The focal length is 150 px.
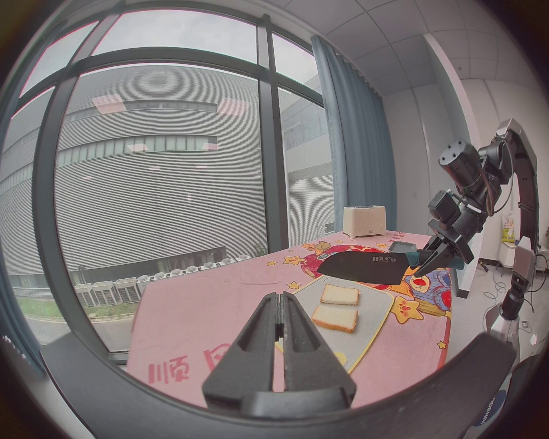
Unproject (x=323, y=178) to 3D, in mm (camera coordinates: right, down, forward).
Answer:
(483, -395, 1384)

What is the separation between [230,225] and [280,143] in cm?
63.8

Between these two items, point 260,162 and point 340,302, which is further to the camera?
point 260,162

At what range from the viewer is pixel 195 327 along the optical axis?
0.717 ft

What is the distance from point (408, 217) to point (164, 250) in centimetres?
323.1

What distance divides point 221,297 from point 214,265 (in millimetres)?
662

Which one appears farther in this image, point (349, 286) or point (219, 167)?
point (219, 167)

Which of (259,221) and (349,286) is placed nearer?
(349,286)

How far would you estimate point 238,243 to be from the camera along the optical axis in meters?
1.003

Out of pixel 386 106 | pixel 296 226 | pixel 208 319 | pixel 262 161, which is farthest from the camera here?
pixel 386 106

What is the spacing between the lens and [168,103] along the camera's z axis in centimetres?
63.5

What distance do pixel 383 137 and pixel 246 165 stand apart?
7.268ft

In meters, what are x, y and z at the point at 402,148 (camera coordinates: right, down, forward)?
(2.203, -1.225, 1.907)

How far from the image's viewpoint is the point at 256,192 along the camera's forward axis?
3.415 feet

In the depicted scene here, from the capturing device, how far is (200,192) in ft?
2.729

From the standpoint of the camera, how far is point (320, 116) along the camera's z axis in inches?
52.23

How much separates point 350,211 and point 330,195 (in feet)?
2.445

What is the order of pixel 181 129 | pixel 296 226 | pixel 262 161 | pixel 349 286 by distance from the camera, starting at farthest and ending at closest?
pixel 296 226
pixel 262 161
pixel 181 129
pixel 349 286

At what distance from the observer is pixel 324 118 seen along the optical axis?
4.444ft

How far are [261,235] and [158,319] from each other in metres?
0.892

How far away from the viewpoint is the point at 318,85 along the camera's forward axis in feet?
4.073

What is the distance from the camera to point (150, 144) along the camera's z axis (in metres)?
0.631

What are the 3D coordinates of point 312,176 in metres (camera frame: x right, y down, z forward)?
(0.353, -0.388, 1.308)
